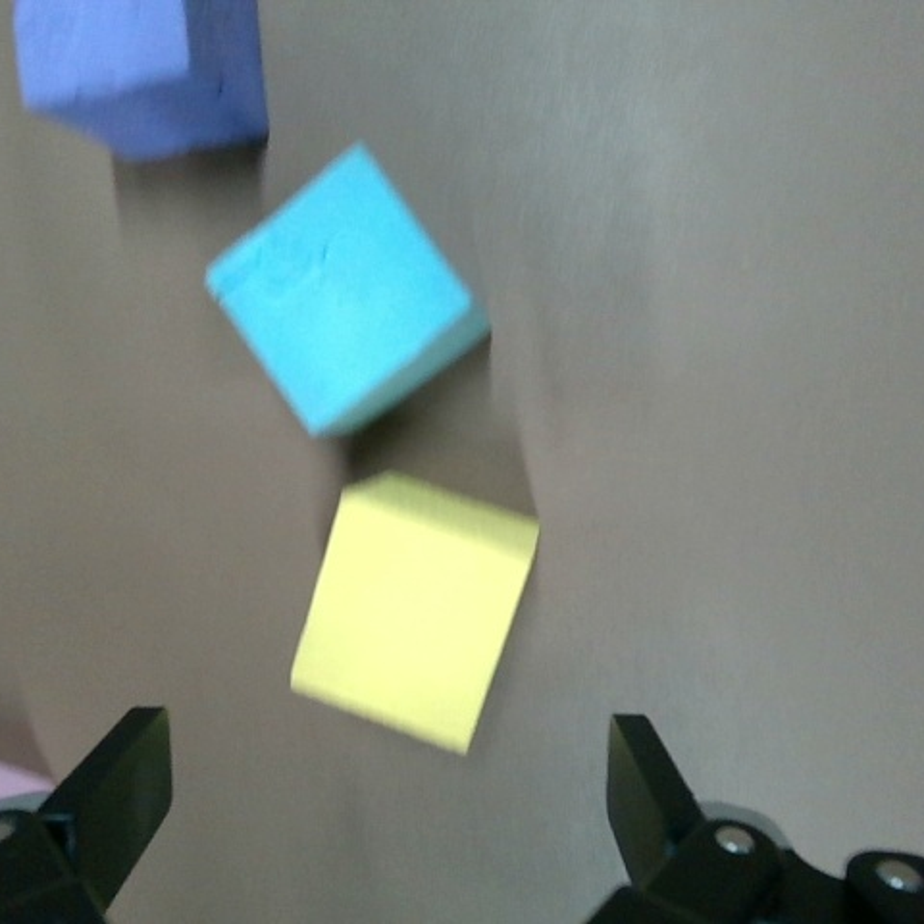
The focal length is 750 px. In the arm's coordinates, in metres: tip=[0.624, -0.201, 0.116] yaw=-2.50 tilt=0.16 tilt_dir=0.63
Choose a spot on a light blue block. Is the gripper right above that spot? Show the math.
Light blue block: pixel (339, 289)
Going straight down, the gripper lands at: (437, 658)
Offset right in the image ≈ -0.027 m
Offset up in the image ≈ 0.111 m
Image right, in the arm's axes = (cos(yaw), sin(yaw)) = (cos(-2.50), sin(-2.50)) = (-0.801, -0.598)
Image up, in the arm's axes = (-sin(yaw), cos(yaw)) = (0.598, -0.801)
Move = offset right · image right + offset up · image up = -0.027 · (-0.801, -0.598) + 0.111 · (0.598, -0.801) = (0.088, -0.073) m
Target = tip + move = (0.624, -0.201) + (0.088, -0.073) = (0.712, -0.274) m
Length of the move = √(0.088² + (-0.073)²) = 0.114 m
Lined up (within 0.02 m)? 0.114 ≥ 0.02, so no
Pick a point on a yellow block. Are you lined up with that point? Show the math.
Yellow block: pixel (424, 568)
Going straight down, the gripper lands at: (437, 658)
Offset right in the image ≈ -0.004 m
Offset up in the image ≈ 0.028 m
Image right, in the arm's axes = (cos(yaw), sin(yaw)) = (cos(-2.50), sin(-2.50)) = (-0.801, -0.598)
Image up, in the arm's axes = (-sin(yaw), cos(yaw)) = (0.598, -0.801)
Move = offset right · image right + offset up · image up = -0.004 · (-0.801, -0.598) + 0.028 · (0.598, -0.801) = (0.020, -0.020) m
Target = tip + move = (0.624, -0.201) + (0.020, -0.020) = (0.644, -0.221) m
Length of the move = √(0.020² + (-0.020)²) = 0.028 m
Lined up (within 0.02 m)? 0.028 ≥ 0.02, so no
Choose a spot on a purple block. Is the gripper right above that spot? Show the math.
Purple block: pixel (158, 77)
Going straight down, the gripper lands at: (437, 658)
Offset right in the image ≈ -0.082 m
Offset up in the image ≈ 0.177 m
Image right, in the arm's axes = (cos(yaw), sin(yaw)) = (cos(-2.50), sin(-2.50)) = (-0.801, -0.598)
Image up, in the arm's axes = (-sin(yaw), cos(yaw)) = (0.598, -0.801)
Move = offset right · image right + offset up · image up = -0.082 · (-0.801, -0.598) + 0.177 · (0.598, -0.801) = (0.172, -0.093) m
Target = tip + move = (0.624, -0.201) + (0.172, -0.093) = (0.796, -0.294) m
Length of the move = √(0.172² + (-0.093)²) = 0.196 m
Lined up (within 0.02 m)? 0.196 ≥ 0.02, so no
